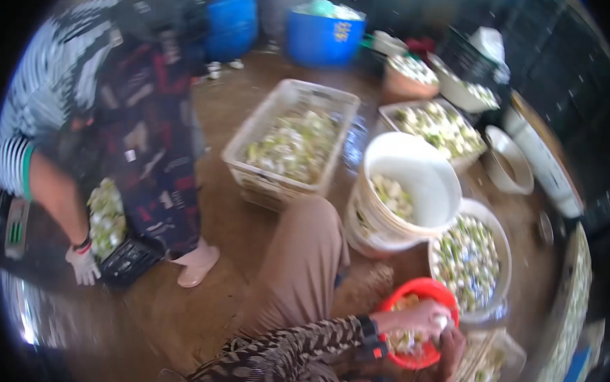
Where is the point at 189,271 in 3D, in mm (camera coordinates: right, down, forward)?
(-439, 292, 686)

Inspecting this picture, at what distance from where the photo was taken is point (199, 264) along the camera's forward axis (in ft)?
2.278

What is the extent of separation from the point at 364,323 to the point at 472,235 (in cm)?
77.0

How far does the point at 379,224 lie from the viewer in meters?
0.540

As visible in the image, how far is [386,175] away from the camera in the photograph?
0.791 m

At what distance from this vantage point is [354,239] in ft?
2.405

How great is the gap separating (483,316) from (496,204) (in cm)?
84.2

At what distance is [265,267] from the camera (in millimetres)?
410

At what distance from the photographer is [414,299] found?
1.950 ft

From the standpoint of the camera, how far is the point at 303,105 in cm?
96.8

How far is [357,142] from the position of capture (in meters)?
1.097

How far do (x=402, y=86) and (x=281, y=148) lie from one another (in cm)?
72.4

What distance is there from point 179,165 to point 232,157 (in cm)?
32.7

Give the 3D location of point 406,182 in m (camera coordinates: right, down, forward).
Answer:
(0.386, -0.035, 0.755)

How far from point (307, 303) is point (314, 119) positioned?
0.693 meters

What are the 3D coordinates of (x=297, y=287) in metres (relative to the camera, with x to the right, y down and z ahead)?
(-0.017, 0.180, 0.374)

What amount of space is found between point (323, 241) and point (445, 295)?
47.1cm

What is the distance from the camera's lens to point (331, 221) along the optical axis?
0.403 meters
